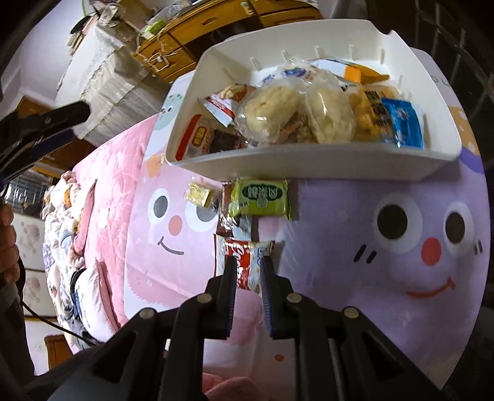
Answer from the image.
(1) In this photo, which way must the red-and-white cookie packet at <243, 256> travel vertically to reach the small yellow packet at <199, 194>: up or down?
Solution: Up.
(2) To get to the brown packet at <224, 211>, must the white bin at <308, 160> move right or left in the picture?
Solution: Left.
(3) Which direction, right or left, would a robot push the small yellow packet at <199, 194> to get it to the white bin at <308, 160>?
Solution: Right.
